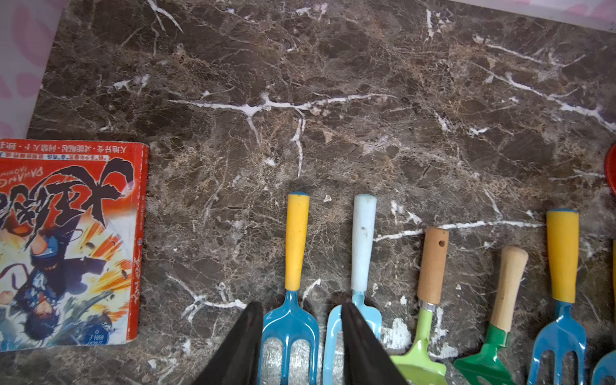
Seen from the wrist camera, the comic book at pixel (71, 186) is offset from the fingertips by 0.252 metres left.
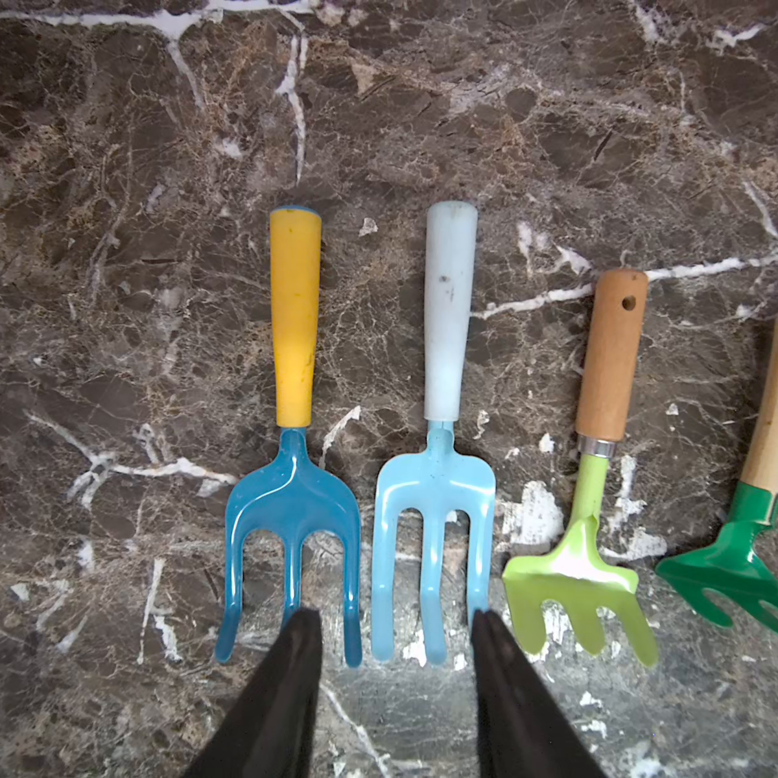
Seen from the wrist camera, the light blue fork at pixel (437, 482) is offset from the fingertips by 0.022 metres right.
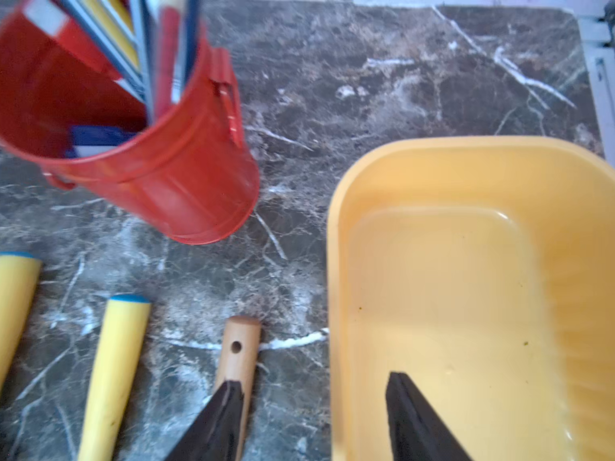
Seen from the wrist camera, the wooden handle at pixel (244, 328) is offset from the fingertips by 0.044 metres left.
